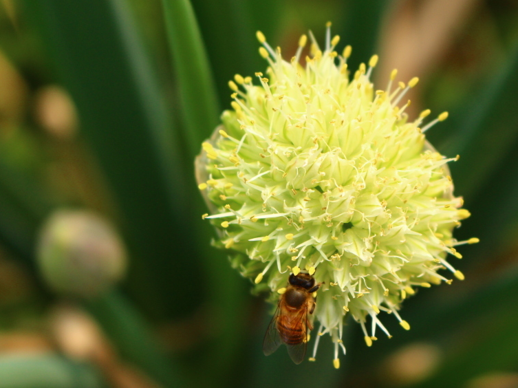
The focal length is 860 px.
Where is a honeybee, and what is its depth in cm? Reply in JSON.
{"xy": [292, 318], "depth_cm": 12.4}
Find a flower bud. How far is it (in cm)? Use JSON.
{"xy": [80, 254], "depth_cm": 15.6}
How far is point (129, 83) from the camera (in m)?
0.169
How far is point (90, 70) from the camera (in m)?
0.165
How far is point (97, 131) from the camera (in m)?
0.176
